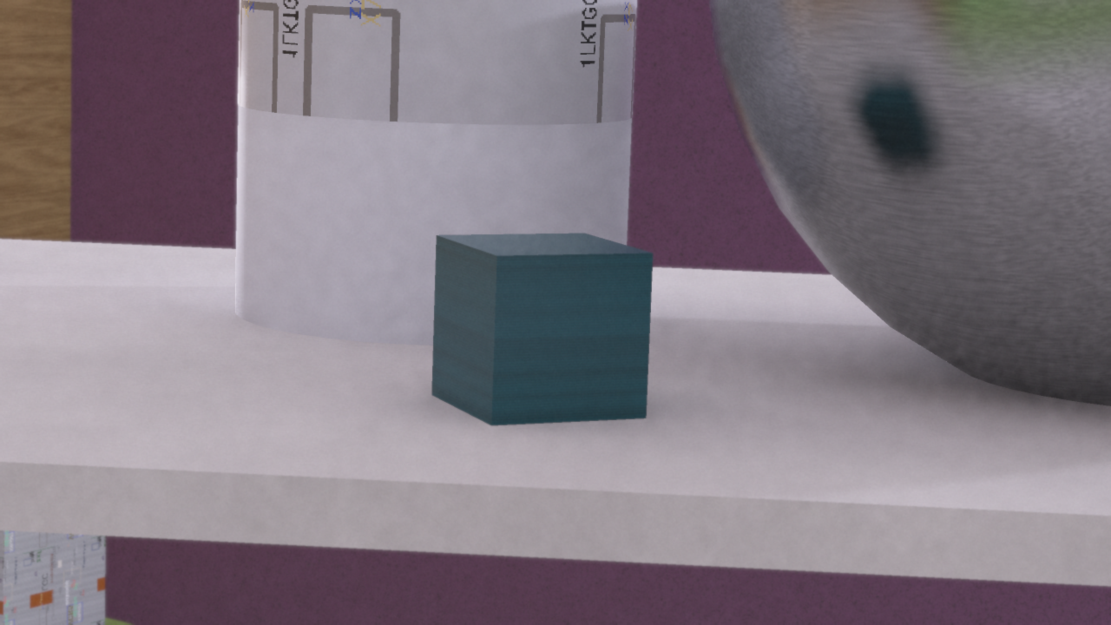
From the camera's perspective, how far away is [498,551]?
0.321 metres

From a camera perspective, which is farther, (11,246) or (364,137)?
(11,246)

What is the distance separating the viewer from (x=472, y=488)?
1.051 ft

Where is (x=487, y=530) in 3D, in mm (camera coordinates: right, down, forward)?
(-9, 29, 321)

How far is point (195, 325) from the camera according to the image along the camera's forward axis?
17.53 inches

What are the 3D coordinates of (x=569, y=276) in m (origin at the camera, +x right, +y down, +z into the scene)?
(0.002, -0.005, 0.362)

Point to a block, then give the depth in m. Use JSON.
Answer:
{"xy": [542, 327], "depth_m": 0.361}

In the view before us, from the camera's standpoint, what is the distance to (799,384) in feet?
1.334

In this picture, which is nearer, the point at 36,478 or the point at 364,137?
the point at 36,478

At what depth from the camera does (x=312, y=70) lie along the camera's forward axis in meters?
0.431

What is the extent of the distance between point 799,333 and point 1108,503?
5.66 inches

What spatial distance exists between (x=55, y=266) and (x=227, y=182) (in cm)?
391.6

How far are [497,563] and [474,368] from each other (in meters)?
3.803

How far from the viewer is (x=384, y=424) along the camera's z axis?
359 millimetres

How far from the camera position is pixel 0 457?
0.326 m

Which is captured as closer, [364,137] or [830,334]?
[364,137]

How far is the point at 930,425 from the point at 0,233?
4.256m

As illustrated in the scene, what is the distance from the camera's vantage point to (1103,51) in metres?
0.343
